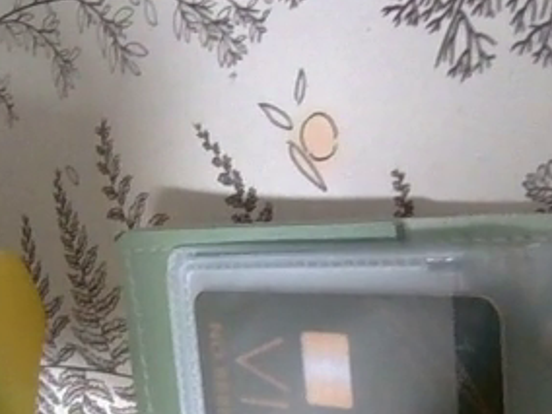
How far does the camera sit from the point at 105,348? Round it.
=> 16 cm
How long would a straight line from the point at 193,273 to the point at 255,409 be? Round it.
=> 3 cm
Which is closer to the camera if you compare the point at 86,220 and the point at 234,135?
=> the point at 234,135
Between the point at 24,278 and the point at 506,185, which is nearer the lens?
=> the point at 506,185
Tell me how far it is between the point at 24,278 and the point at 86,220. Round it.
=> 2 cm
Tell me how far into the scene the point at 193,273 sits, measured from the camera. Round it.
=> 14 cm
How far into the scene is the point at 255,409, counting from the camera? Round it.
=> 13 cm
